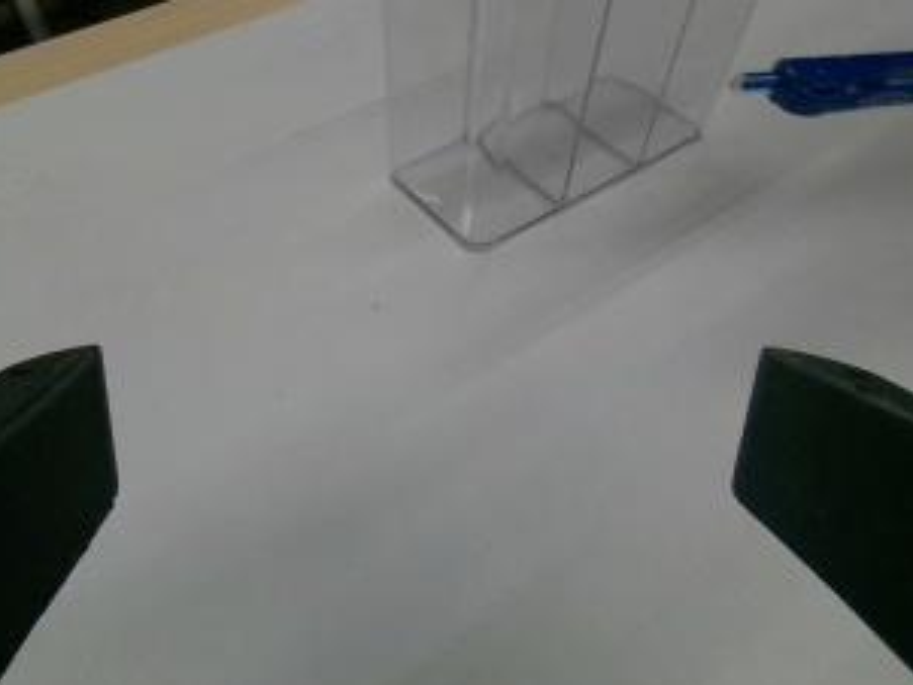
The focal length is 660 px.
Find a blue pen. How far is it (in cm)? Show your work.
Position in the image: (826, 83)
Endpoints: (877, 56), (880, 105)
Span in pixels = √((880 - 877)² + (105 - 56)²) = 49 px
Real span ≈ 1.3 cm
Distance from the camera = focal length · real span / span in pixels = 660 · 1.3 / 49 = 17.5 cm
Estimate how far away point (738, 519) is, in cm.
18.0
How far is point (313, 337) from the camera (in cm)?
22.6
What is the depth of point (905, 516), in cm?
7.2
